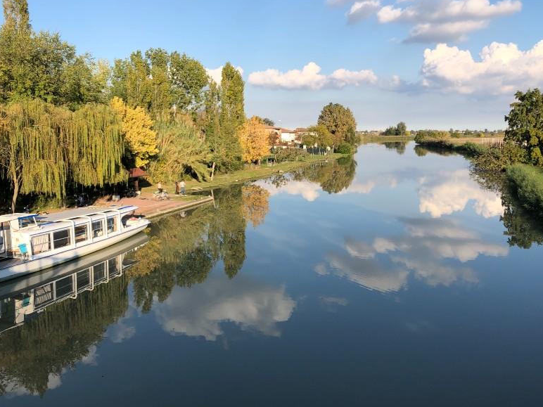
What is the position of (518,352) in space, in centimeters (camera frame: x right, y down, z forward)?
(700, 423, 1182)

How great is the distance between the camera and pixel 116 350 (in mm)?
12179

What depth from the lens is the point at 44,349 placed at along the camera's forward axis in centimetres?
1222

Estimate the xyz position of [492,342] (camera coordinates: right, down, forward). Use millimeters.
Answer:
(6596, 4150, 12391)

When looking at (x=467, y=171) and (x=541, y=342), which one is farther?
(x=467, y=171)

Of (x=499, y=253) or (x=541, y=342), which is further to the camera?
(x=499, y=253)

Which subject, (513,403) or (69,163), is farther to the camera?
(69,163)

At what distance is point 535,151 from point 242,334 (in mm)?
53418

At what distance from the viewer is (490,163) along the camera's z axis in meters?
58.8

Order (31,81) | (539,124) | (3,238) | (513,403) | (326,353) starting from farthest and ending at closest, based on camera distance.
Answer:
(539,124) → (31,81) → (3,238) → (326,353) → (513,403)

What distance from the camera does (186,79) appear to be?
73.2 m

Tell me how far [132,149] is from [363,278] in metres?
27.2

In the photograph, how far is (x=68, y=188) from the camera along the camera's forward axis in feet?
97.5

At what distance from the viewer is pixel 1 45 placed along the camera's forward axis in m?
30.2

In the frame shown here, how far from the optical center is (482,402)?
9.64m

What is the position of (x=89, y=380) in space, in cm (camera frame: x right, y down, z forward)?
(-471, 458, 1064)

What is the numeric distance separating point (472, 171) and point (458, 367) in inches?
2227

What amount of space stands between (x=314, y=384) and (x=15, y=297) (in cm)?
1264

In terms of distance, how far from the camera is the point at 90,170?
26.6 m

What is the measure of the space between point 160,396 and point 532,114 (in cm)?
5877

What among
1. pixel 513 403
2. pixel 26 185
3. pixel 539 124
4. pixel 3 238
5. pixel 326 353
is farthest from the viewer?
pixel 539 124

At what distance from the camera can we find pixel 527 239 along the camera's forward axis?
2404 centimetres

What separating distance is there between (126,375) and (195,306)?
4.50 m
